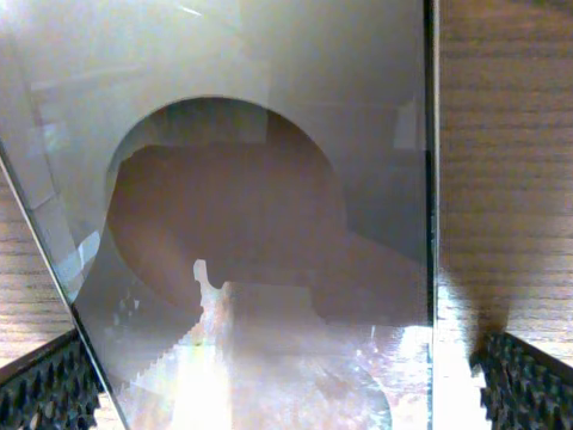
how far left right up down to get on the phone located at [265, 179]
A. 0.2 in left, then 1.9 in down
B. 0.2 in left, then 1.9 in up

B. 0.2 in left, then 1.9 in up

